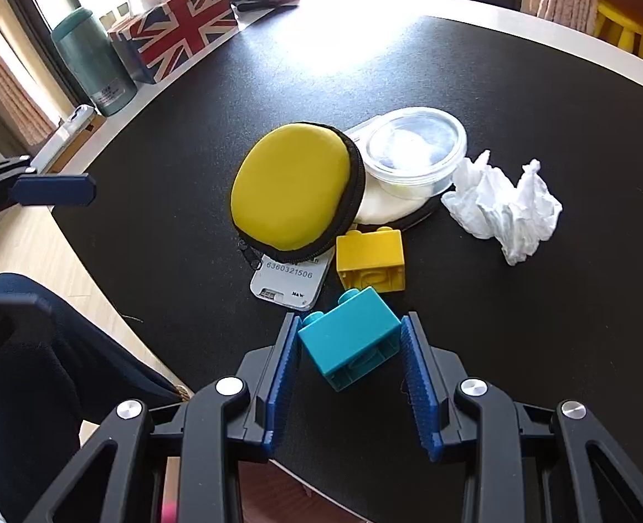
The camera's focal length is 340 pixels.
Estimate how far from the lens the table at <626, 323> is. -> about 5.2 inches
Where along the depth axis is the surface at <389, 9>, counting from the camera? -> about 13.7 inches
Report the depth value at the surface at <82, 368>. -> about 10.6 inches
Given the surface at <144, 286> and the surface at <491, 218>, return the one farther from the camera. -> the surface at <144, 286>
